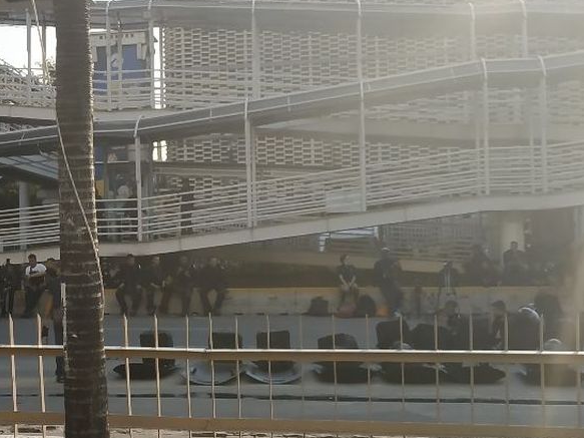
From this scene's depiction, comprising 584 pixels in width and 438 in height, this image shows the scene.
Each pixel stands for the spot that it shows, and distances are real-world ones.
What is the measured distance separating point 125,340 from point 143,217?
50.5 ft

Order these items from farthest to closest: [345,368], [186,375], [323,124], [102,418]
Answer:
[323,124] > [345,368] > [186,375] > [102,418]

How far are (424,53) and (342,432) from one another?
22.5 m

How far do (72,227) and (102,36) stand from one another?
20961mm

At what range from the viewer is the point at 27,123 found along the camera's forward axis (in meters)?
21.7

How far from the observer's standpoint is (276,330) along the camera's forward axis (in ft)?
26.8

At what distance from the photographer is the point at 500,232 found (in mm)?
24020

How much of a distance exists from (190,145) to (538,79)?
10039 millimetres

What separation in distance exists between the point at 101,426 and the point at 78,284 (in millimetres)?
690

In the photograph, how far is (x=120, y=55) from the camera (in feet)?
73.1

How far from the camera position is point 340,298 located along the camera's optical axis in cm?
1742

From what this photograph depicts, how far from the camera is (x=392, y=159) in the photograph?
75.6 ft

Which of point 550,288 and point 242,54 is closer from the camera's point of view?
point 550,288

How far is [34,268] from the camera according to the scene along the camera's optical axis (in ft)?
53.1

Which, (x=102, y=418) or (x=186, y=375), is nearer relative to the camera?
(x=102, y=418)

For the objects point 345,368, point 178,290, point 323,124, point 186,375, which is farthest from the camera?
point 323,124

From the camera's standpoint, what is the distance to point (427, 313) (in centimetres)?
1708

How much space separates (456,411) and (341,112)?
13.4 m

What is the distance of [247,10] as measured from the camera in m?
21.7

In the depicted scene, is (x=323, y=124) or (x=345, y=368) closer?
(x=345, y=368)

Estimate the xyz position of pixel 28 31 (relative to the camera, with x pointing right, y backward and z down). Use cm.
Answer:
(-702, -2130, -500)

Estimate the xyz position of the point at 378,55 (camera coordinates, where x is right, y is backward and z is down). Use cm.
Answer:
(258, -2555, -497)

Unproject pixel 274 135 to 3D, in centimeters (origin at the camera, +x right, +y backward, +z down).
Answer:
(-49, -2245, -226)
